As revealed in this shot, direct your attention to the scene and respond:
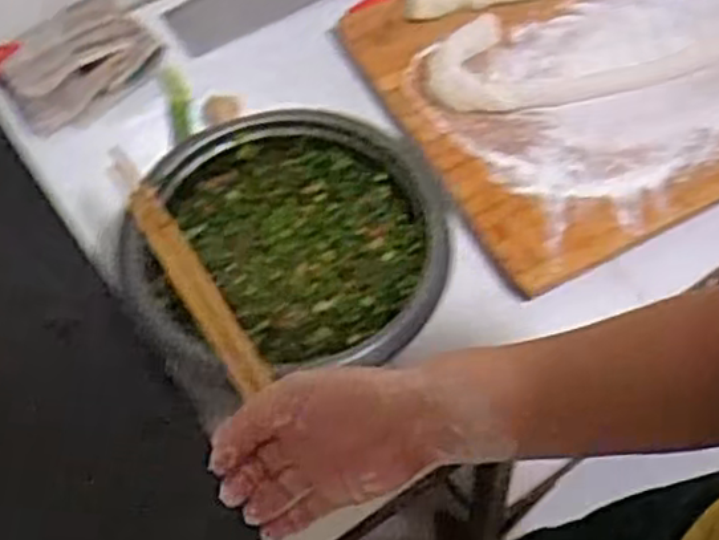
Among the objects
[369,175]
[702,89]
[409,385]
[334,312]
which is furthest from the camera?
[702,89]

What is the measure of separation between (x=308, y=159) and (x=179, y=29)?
0.342 m

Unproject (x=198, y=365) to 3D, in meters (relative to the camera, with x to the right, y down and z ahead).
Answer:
(-0.121, 0.072, 0.722)

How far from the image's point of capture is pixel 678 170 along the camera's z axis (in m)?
0.868

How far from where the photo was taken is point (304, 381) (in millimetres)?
498

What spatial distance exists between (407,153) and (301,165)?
0.298 feet

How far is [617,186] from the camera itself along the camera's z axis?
0.859m

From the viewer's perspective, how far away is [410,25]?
0.963 meters

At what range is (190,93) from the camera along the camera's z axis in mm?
969

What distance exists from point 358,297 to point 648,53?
0.431 meters

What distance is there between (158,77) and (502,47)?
1.128 ft

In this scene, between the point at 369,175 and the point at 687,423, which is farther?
the point at 369,175

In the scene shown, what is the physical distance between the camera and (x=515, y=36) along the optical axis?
3.123 feet

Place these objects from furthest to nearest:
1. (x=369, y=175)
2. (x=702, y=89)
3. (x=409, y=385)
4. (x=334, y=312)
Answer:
(x=702, y=89), (x=369, y=175), (x=334, y=312), (x=409, y=385)

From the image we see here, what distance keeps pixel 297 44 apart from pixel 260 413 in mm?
595

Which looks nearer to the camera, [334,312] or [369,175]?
[334,312]

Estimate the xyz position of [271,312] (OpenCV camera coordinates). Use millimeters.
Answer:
(-68, 33, 739)

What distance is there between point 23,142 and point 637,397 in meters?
0.705

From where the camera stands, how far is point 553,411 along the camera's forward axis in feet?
1.606

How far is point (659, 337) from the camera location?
482 mm

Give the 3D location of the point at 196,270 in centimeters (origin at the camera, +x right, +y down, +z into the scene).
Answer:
(-12.6, 0.0, 74.6)

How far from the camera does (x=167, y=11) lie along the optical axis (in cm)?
103.5

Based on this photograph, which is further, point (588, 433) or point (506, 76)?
point (506, 76)
